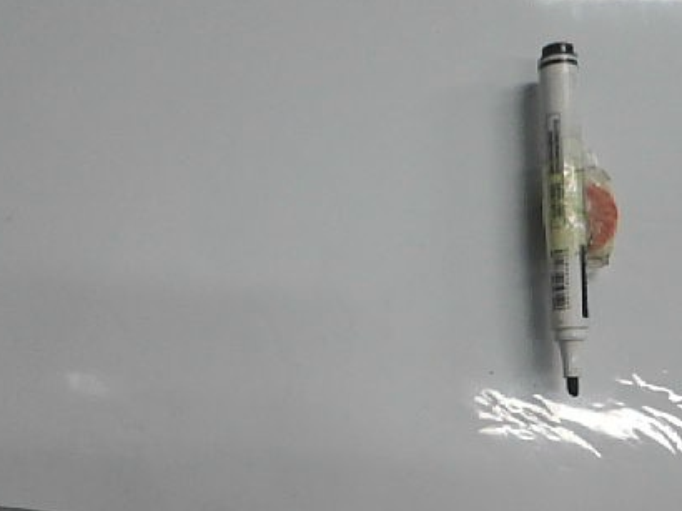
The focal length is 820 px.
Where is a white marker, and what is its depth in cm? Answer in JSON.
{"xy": [559, 69], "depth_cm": 32.0}
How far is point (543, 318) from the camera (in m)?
0.34
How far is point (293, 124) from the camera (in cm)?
34.3
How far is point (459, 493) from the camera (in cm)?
34.0
